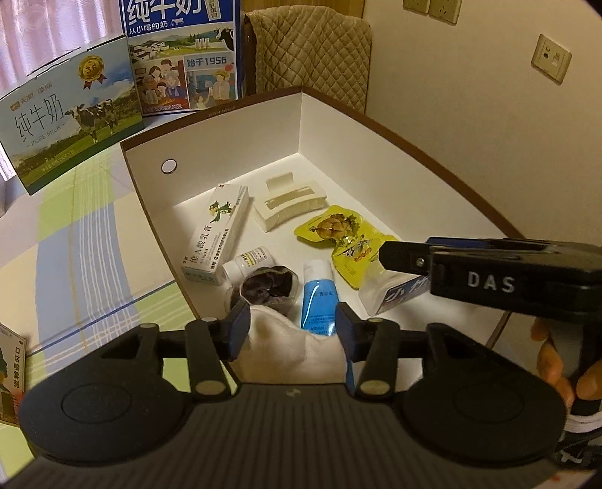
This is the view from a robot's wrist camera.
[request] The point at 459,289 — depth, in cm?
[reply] 10.4 centimeters or so.
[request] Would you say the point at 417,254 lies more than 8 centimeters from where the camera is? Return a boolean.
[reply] true
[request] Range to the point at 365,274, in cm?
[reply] Somewhere near 24.5 centimeters.
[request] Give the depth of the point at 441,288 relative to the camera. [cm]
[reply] About 11.2 centimeters.
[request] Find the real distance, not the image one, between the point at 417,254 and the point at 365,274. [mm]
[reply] ~105 millimeters
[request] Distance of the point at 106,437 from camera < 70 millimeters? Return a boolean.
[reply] true
